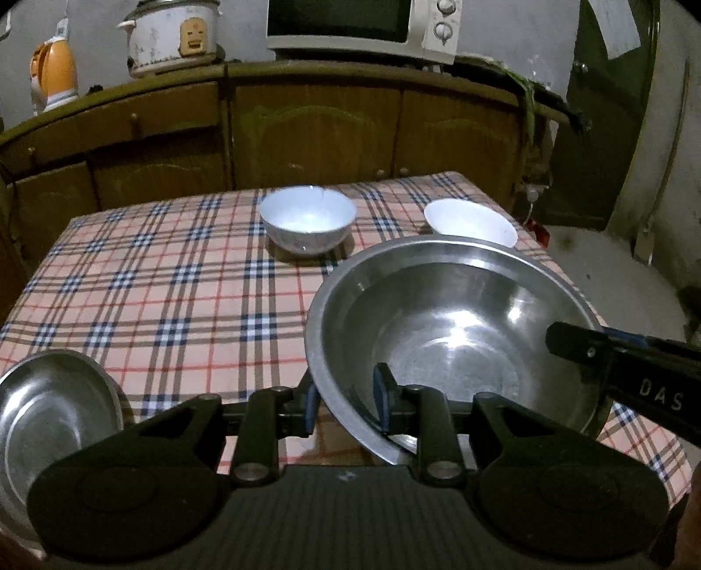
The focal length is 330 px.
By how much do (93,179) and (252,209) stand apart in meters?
0.515

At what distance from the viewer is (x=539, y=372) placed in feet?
0.564

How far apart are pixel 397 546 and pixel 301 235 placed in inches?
14.16

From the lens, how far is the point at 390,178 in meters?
0.762

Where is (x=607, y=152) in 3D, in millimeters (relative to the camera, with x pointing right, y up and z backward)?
(1535, 870, -1337)

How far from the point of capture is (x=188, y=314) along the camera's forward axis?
13.66 inches

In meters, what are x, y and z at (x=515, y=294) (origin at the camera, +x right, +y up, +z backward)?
(0.111, 0.003, -0.199)

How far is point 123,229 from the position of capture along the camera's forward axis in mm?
469

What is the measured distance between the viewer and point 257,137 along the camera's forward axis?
64.4 centimetres

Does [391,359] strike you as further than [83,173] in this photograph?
No

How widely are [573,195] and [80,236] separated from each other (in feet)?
7.120

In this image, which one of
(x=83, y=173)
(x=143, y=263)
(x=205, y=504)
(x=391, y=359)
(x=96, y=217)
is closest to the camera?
(x=205, y=504)

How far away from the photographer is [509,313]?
0.200 meters

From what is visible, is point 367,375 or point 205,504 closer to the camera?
point 205,504

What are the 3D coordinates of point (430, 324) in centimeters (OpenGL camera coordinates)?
(5.3, -1.7, -20.8)

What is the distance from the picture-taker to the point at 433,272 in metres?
0.210

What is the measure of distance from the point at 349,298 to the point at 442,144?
2.270 feet

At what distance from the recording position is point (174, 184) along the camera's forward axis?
0.679m

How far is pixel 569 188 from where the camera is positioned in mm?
1482

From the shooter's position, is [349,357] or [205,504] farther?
[349,357]

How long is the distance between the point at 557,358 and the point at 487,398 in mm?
110

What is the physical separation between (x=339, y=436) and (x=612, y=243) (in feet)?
7.512

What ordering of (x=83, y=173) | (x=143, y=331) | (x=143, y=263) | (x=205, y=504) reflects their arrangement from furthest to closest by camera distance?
(x=83, y=173)
(x=143, y=263)
(x=143, y=331)
(x=205, y=504)
